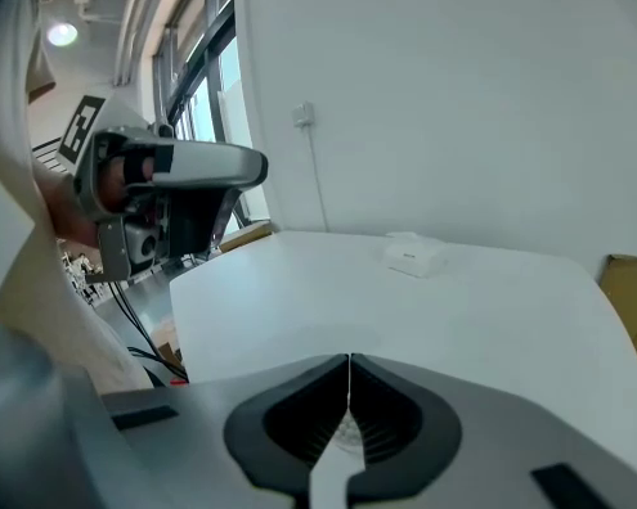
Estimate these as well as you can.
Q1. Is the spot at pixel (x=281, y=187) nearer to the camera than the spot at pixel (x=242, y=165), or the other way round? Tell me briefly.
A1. Should be the spot at pixel (x=242, y=165).

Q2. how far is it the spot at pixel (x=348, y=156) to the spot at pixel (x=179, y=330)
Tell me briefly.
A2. roughly 71.2 cm

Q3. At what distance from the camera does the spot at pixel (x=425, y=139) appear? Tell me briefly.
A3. Approximately 47.0 cm.

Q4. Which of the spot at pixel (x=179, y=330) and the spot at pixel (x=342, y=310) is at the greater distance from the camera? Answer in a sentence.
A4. The spot at pixel (x=179, y=330) is the farther one.

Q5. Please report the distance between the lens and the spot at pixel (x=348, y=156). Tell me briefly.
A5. Estimated at 66.1 cm.

